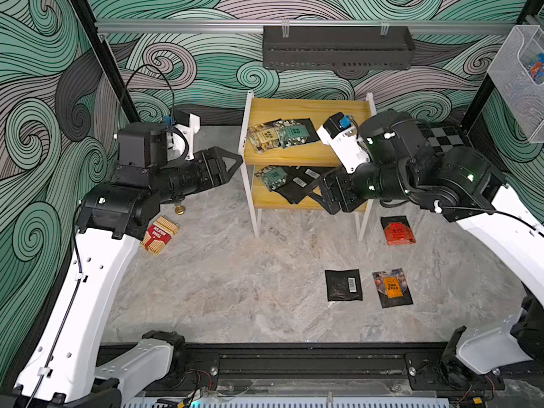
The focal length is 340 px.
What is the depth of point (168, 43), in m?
1.036
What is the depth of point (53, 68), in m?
0.839
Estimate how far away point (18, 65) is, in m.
0.729
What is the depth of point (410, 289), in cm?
86.5
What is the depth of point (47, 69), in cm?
81.6
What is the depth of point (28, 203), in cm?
75.0
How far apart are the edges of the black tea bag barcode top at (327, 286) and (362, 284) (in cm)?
9.0
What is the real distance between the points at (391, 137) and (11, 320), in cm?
82.5
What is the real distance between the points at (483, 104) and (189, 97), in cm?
99.7
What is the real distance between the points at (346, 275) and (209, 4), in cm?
81.3
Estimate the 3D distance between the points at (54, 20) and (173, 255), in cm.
65.8
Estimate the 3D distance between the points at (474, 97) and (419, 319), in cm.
76.0
